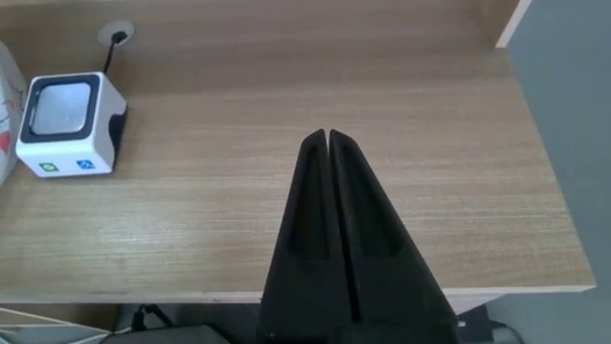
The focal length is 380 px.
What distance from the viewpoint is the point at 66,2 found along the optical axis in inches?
22.97

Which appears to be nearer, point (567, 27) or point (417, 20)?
point (417, 20)

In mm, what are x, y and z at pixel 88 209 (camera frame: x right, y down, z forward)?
(-242, 42, 416)

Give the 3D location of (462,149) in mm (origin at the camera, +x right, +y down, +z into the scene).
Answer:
(181, -26, 442)

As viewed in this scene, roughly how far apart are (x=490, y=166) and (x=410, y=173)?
0.091 meters

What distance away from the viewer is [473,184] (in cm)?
42.3

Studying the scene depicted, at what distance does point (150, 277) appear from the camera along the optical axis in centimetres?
38.3

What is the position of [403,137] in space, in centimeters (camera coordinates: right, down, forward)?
(11.5, -4.1, 45.1)

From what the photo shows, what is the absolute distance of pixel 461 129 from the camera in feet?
1.491

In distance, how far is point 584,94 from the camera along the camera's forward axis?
1.352 metres

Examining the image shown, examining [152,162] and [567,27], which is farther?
[567,27]

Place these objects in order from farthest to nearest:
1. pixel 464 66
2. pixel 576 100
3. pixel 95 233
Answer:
pixel 576 100
pixel 464 66
pixel 95 233

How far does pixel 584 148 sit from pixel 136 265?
4.596ft

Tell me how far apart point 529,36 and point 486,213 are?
1.383 metres

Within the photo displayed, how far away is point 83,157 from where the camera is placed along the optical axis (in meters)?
0.411

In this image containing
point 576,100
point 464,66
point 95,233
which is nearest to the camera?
point 95,233

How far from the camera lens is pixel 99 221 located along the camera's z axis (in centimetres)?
41.0

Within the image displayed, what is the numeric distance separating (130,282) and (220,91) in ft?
0.827

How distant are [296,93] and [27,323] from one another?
1.025 m

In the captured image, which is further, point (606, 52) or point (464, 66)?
point (606, 52)

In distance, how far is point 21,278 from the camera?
0.383 m

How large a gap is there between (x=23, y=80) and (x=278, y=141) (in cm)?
37.2

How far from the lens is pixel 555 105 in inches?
52.59
